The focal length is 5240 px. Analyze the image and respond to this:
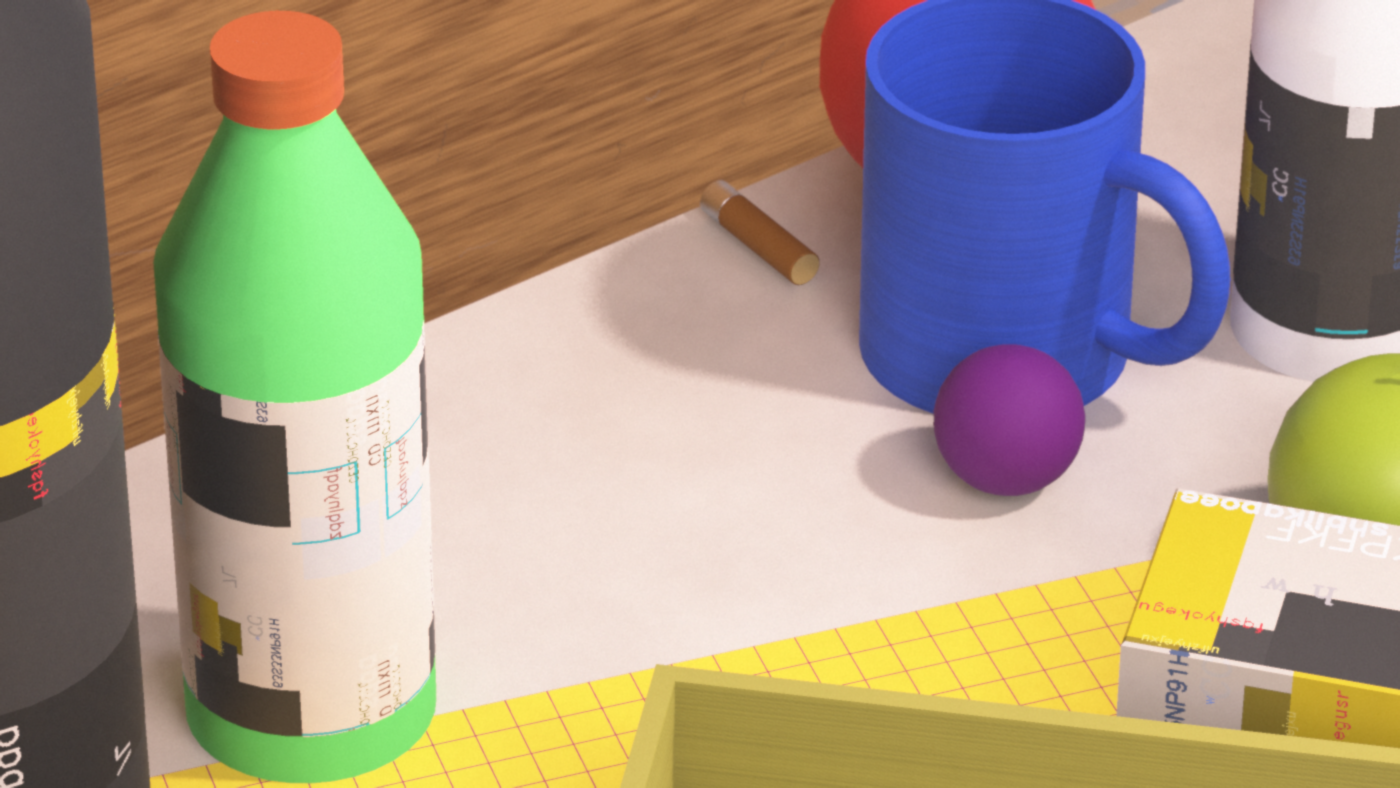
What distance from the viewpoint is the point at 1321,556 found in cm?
123.6

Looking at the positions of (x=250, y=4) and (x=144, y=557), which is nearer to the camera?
(x=144, y=557)

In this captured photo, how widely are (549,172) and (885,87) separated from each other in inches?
17.01

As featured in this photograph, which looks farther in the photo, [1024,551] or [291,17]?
[1024,551]

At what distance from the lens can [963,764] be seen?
121.3cm

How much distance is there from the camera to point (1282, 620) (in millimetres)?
1216

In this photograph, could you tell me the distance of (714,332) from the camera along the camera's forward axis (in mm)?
1439

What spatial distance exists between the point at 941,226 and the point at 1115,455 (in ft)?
0.261

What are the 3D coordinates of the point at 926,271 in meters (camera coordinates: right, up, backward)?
(0.060, 0.032, -1.384)

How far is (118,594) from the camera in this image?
1.202 meters

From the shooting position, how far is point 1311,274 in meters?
1.402

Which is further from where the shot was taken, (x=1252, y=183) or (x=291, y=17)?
(x=1252, y=183)

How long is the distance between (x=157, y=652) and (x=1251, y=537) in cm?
28.3

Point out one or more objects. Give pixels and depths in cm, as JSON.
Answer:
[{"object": "ball", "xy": [1009, 420], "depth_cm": 135.3}, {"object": "battery", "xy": [759, 232], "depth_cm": 146.2}]

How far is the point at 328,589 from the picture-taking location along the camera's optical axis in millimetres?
1250

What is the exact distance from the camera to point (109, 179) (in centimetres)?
166.9

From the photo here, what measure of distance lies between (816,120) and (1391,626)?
678mm

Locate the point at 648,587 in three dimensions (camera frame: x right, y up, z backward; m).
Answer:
(-0.013, -0.050, -1.348)
